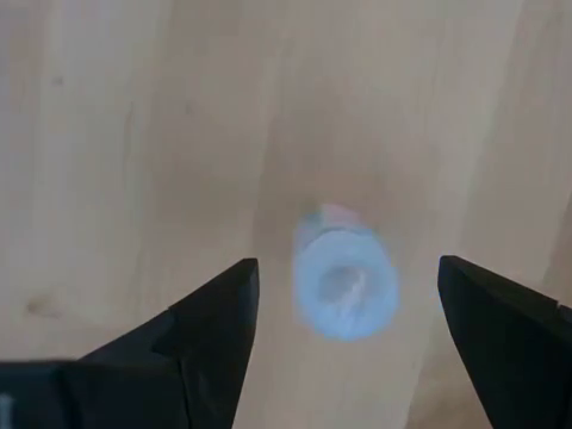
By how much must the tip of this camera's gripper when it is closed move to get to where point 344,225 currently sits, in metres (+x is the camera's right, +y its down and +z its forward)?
(0.009, -0.013, 0.064)

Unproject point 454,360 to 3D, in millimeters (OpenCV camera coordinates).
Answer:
(83, 72, 185)

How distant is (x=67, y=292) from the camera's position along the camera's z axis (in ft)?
0.595

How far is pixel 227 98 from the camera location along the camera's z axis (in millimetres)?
163

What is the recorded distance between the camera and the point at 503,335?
0.075 m

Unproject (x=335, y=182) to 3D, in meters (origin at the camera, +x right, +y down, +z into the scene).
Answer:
(0.022, -0.014, 0.169)

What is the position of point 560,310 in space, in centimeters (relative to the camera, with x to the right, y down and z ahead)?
(5.3, 1.9, 7.1)

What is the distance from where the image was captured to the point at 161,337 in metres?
0.065

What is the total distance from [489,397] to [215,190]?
128 mm

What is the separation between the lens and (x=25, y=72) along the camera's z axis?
0.163 metres

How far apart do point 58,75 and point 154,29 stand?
1.73 inches

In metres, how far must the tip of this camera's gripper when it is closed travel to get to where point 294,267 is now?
0.071

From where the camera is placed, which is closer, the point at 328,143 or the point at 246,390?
the point at 328,143

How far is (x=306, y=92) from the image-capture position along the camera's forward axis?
0.531 feet

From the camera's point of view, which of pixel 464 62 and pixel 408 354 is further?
pixel 408 354

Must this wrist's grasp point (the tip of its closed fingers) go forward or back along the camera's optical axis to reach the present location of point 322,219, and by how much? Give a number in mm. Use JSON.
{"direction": "forward", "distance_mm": 64}

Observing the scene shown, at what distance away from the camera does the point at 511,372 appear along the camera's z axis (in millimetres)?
72

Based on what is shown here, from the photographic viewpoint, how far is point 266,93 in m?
0.162

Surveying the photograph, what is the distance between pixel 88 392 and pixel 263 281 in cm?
14.1

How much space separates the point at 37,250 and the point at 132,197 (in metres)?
0.050

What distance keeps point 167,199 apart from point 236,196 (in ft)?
0.099

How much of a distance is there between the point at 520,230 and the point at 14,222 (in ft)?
0.746

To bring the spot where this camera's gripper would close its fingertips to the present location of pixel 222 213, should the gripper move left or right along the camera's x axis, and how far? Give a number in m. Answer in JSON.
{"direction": "left", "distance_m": 0.045}

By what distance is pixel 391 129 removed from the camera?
164 mm
